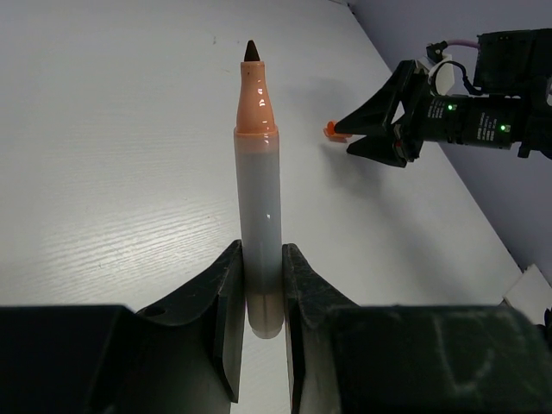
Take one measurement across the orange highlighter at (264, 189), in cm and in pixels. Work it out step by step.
Real size ~ 1.3 cm
Opposite edges: (238, 190), (280, 189)
Apparent size = sqrt((280 - 238)**2 + (190 - 189)**2) = 42 px
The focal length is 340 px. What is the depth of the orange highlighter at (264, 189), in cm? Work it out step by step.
Distance = focal length * real size / apparent size = 340 * 1.3 / 42 = 10.5 cm
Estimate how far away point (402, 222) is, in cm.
49.4
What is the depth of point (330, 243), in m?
0.395
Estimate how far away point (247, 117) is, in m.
0.100
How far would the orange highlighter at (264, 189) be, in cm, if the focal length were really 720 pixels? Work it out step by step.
Distance = focal length * real size / apparent size = 720 * 1.3 / 42 = 22.3 cm
